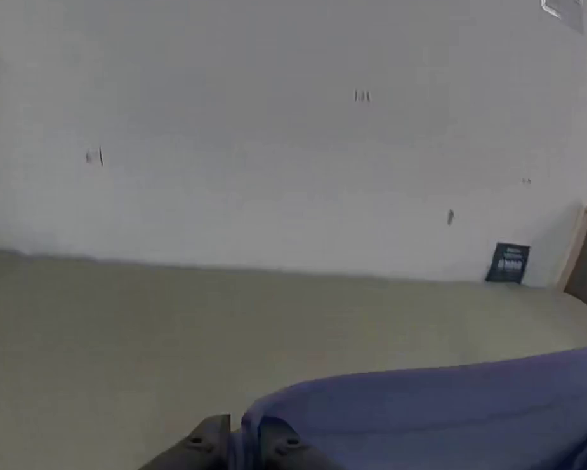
Please report the distance between the lens and the spot at (x=431, y=406). Answer in a sentence.
Answer:
Relative to the camera, the spot at (x=431, y=406) sits at a depth of 14.4 cm.
Need depth of the spot at (x=131, y=436) from the camera. Answer in a sentence.
Answer:
In this image, the depth of the spot at (x=131, y=436) is roughly 38.3 cm.
Distance of the spot at (x=450, y=191) from the lens? Answer in a sentence.
Answer:
From the viewpoint of this photo, the spot at (x=450, y=191) is 98.0 cm away.
hey which is further back, the spot at (x=197, y=407) or the spot at (x=115, y=180)
Answer in a sentence.
Answer:
Comparing the spot at (x=197, y=407) with the spot at (x=115, y=180), the object at greater depth is the spot at (x=115, y=180).
So how far is the spot at (x=131, y=436) from the spot at (x=115, y=180)? Answer in a sentence.
Answer:
The distance from the spot at (x=131, y=436) to the spot at (x=115, y=180) is 63.8 cm.
Camera-wise, the spot at (x=408, y=227) or the spot at (x=39, y=63), which is closer? Answer in a sentence.
Answer:
Comparing the spot at (x=408, y=227) and the spot at (x=39, y=63), the smaller distance from the camera belongs to the spot at (x=39, y=63).
